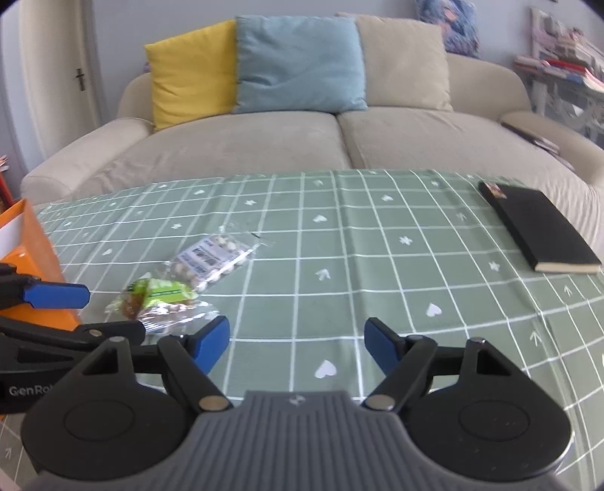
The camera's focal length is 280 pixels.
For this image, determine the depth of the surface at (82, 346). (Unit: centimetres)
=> Its depth is about 9.0 centimetres.
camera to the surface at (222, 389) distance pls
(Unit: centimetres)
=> Depth: 17.8 centimetres.
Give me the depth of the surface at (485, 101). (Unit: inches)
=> Its depth is about 34.4 inches.
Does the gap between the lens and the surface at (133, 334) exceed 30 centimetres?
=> no
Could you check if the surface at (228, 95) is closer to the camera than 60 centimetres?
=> no
